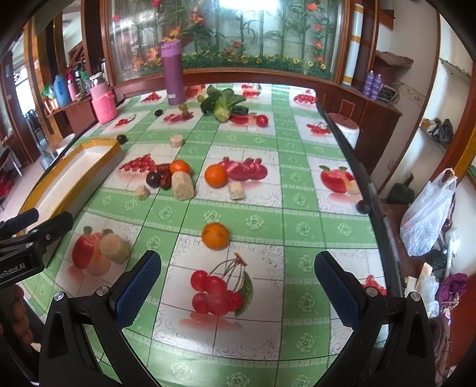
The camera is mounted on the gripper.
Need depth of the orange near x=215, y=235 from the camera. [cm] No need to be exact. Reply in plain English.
The estimated depth of the orange near x=215, y=235 from the camera is 20 cm.

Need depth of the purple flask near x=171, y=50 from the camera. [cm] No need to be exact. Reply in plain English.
The estimated depth of the purple flask near x=171, y=50 from the camera is 38 cm.

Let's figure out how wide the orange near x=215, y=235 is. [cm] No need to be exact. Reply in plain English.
The width of the orange near x=215, y=235 is 3 cm.

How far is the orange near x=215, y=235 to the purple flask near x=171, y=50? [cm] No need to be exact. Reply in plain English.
The straight-line distance between the orange near x=215, y=235 and the purple flask near x=171, y=50 is 54 cm.

